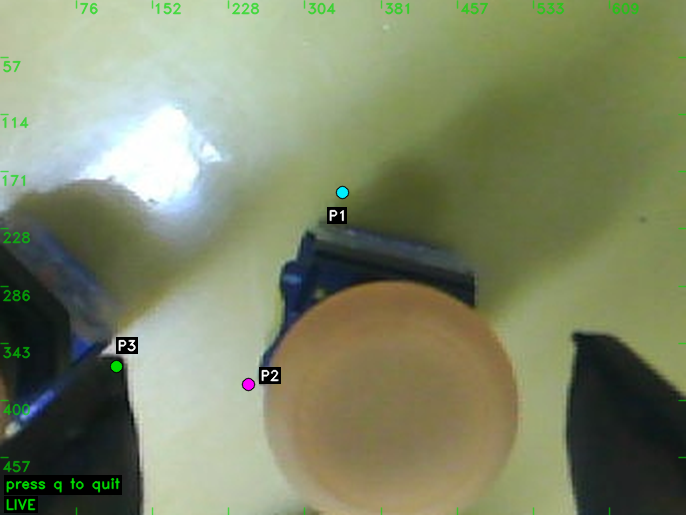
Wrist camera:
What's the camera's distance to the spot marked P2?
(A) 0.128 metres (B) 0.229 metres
B

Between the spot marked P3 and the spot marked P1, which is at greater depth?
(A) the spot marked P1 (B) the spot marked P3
A

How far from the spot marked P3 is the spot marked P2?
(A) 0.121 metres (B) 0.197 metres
A

